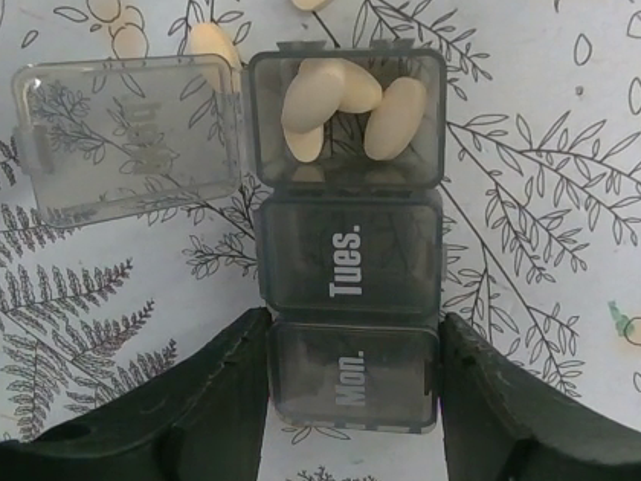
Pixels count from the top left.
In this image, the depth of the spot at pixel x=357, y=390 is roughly 5 inches.
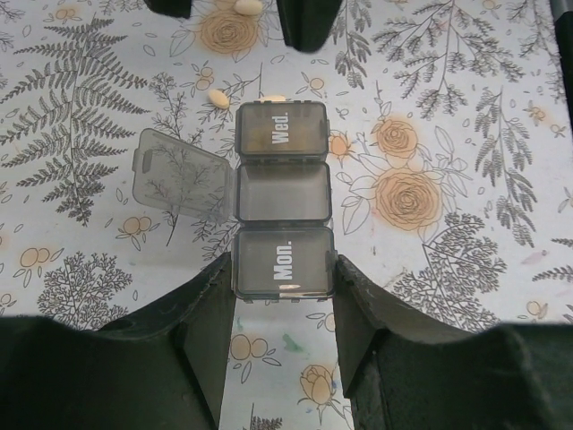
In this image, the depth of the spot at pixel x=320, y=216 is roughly 5 inches.
